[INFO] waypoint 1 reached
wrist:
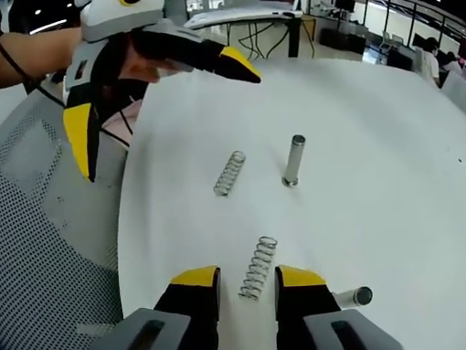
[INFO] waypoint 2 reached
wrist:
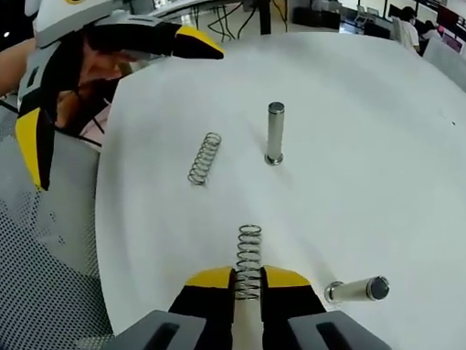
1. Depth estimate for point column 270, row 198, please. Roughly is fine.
15 cm
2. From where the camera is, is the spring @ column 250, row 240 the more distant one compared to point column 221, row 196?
no
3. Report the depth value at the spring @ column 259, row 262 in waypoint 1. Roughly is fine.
14 cm
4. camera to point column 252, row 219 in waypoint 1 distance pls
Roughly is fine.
17 cm
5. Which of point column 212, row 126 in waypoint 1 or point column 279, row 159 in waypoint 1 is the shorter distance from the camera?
point column 279, row 159 in waypoint 1
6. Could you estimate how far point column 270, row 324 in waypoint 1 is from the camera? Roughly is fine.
11 cm
